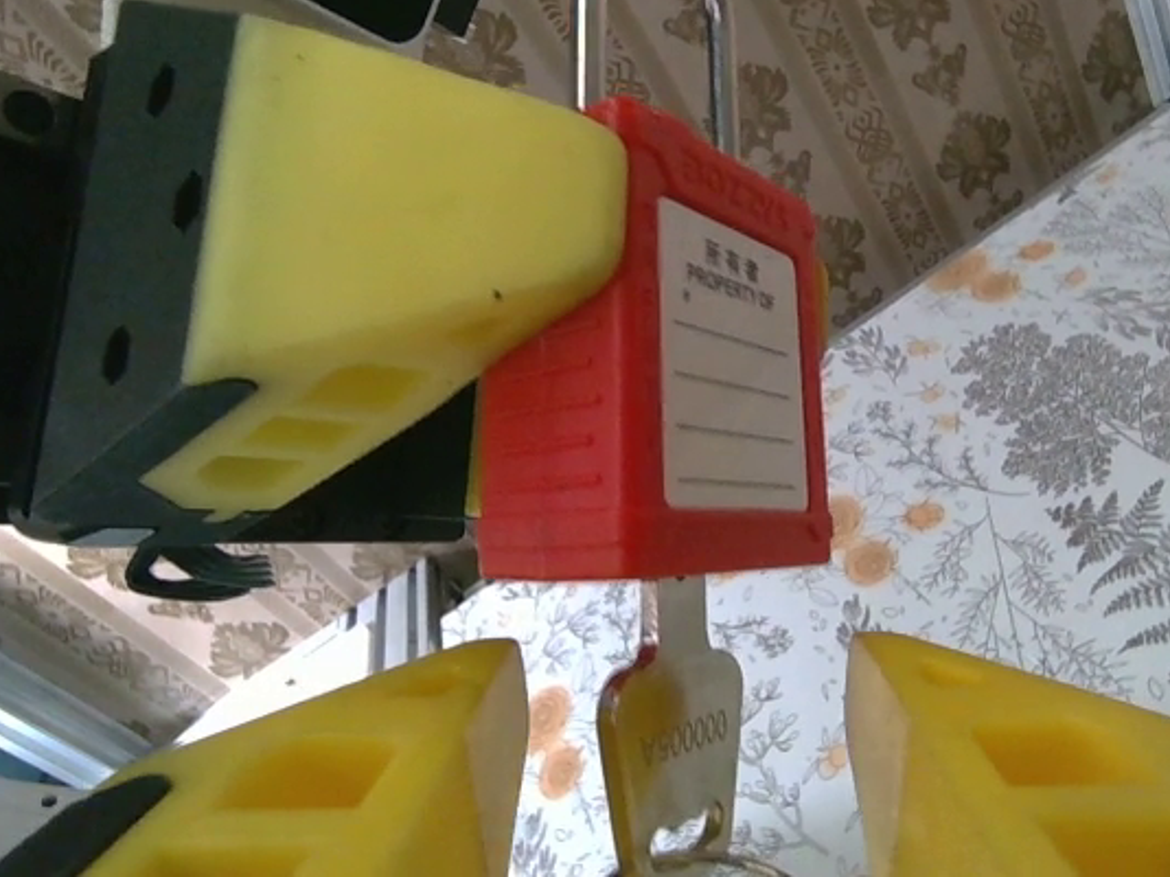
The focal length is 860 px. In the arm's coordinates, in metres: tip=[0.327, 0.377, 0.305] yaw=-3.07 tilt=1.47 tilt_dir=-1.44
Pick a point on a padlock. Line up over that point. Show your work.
Padlock: pixel (654, 426)
Where the gripper would land: (687, 676)
Error right in the picture: about 0.014 m, after correcting for the viewing angle (in raw pixels, the point is left of the landing spot)
Error up in the picture: about 0.001 m
Picture right, in the arm's axes = (cos(yaw), sin(yaw)) = (cos(-3.07), sin(-3.07)) = (-0.997, -0.072)
Picture up, in the arm's axes = (-sin(yaw), cos(yaw)) = (0.072, -0.997)
Move = error right * picture right + error up * picture up = 0.014 * (-0.997, -0.072) + 0.001 * (0.072, -0.997) = (-0.014, -0.002) m
Target = tip + move = (0.327, 0.377) + (-0.014, -0.002) = (0.313, 0.375) m
Distance to move = sqrt((-0.014)^2 + (-0.002)^2) = 0.014 m
Lined up before moving (within 0.02 m)? 0.014 < 0.02, so yes
